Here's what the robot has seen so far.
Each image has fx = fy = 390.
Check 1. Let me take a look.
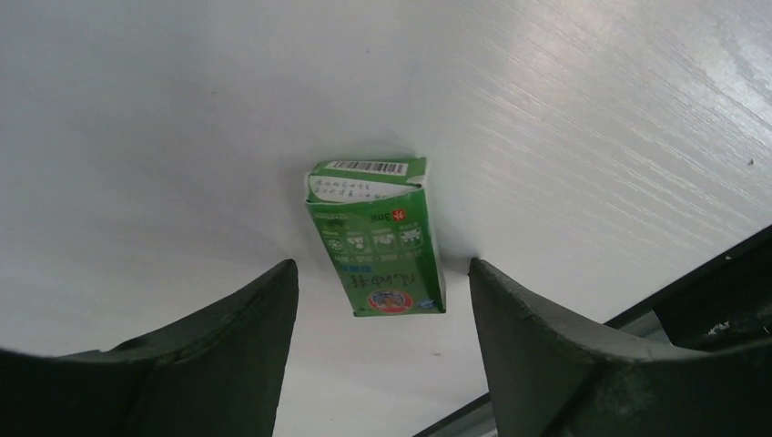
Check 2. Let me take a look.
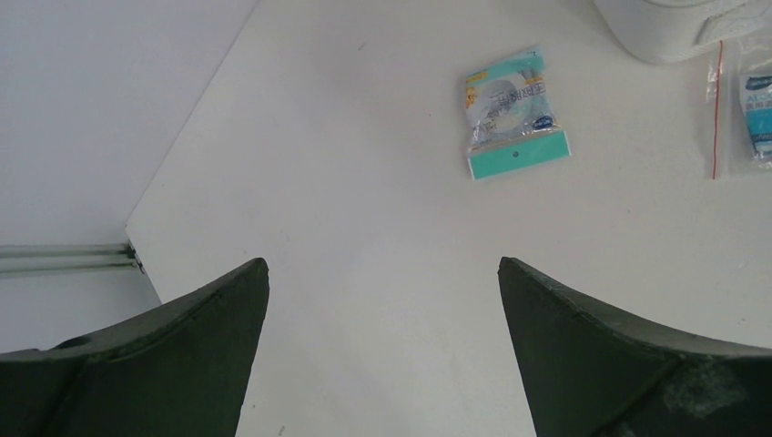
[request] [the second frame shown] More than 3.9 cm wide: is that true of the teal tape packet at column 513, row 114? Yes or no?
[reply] yes
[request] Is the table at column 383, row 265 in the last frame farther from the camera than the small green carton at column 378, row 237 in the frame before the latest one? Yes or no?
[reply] yes
